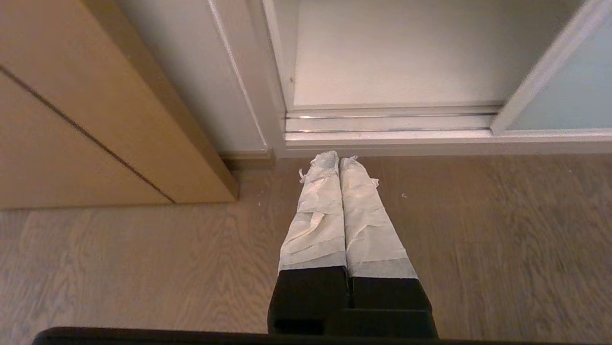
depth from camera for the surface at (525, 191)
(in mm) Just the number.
751
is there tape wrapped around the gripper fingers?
Yes, both fingers are wrapped in whitish tape.
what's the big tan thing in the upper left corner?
It's a light wood panel, like the side or door of a piece of furniture.
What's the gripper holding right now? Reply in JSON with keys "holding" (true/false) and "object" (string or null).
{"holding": false, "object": null}
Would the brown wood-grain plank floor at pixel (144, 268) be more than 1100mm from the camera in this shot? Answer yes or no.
No
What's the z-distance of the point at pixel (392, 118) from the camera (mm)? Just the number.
786
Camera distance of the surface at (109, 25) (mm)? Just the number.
322
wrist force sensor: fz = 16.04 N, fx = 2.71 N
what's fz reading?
fz is reading 16.04 N.
